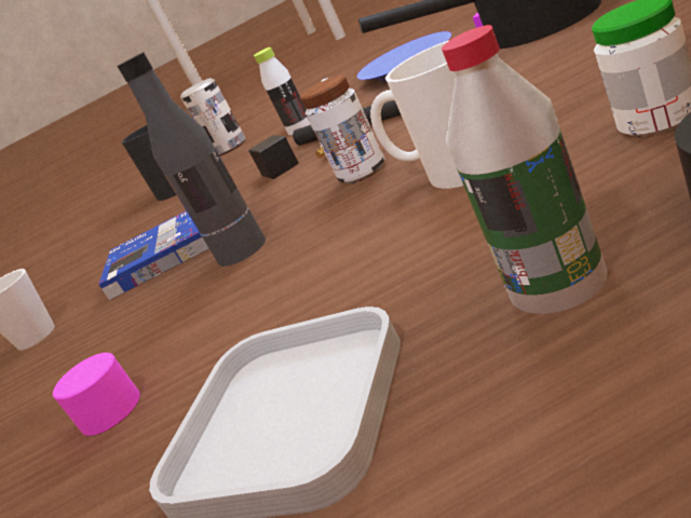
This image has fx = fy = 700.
Operator: Give the depth of the cylinder at pixel 96,394 relative to the camera. Round it.
Robot: Around 0.55 m
Operator: Can you tell how far the bottle at pixel 193,168 is from the camera? Round it.
Robot: Around 0.71 m
Operator: What's the length of the vector from the plate at pixel 400,56 to the tray at pixel 283,421? Round it.
Robot: Around 0.91 m
